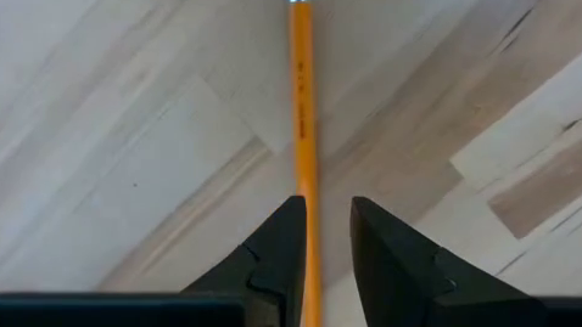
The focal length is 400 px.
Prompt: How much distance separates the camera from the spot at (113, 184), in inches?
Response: 6.5 in or so.

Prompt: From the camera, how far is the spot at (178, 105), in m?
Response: Depth: 0.156 m.

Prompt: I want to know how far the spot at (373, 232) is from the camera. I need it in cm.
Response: About 8.1 cm from the camera.

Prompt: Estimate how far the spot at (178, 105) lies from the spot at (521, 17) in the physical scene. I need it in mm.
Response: Roughly 133 mm.

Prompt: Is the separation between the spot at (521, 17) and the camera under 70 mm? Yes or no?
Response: no

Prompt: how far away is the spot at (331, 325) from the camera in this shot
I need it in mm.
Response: It's roughly 183 mm from the lens.

